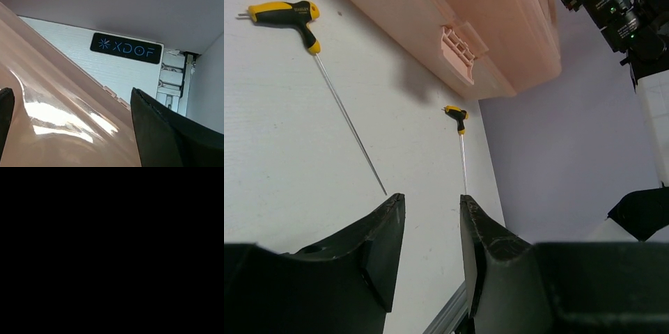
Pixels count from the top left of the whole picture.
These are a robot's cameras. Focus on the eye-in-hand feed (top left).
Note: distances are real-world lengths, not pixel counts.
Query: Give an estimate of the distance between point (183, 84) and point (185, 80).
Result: About 1 cm
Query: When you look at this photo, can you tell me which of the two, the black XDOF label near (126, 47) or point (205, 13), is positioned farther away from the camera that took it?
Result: The black XDOF label near (126, 47)
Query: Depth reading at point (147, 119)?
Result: About 12 cm
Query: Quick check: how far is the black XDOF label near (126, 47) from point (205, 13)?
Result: About 13 cm
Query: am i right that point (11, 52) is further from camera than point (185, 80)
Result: No
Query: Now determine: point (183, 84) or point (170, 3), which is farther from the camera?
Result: Point (183, 84)
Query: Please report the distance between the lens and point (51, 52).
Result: About 16 cm
